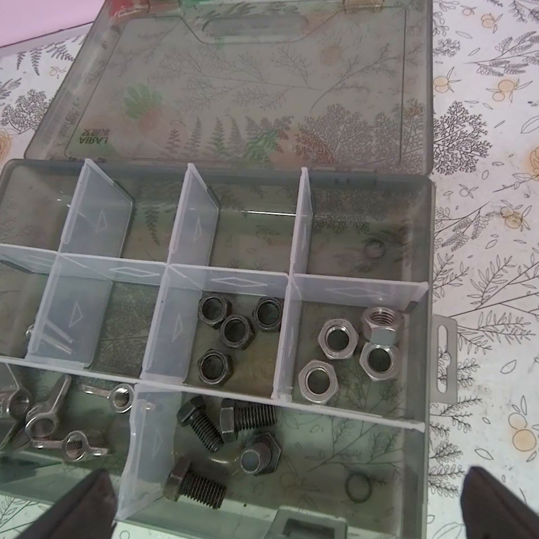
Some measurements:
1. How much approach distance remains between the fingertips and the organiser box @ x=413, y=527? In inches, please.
1.8 inches
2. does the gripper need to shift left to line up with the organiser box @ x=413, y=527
Nope
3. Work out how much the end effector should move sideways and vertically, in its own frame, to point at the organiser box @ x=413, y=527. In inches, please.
Right: 2.4 inches / down: 3.4 inches
